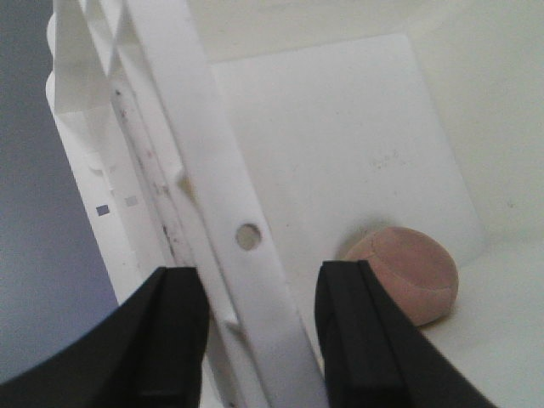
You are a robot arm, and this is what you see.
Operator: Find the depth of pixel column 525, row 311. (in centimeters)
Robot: 28.7 cm
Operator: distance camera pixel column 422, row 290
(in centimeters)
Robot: 29.4 cm
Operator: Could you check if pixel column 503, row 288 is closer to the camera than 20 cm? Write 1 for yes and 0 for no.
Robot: 0
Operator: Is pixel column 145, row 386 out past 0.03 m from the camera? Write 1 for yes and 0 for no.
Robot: 1
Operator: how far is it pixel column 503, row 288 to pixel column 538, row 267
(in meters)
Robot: 0.038 m
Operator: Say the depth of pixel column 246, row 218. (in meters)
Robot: 0.093 m
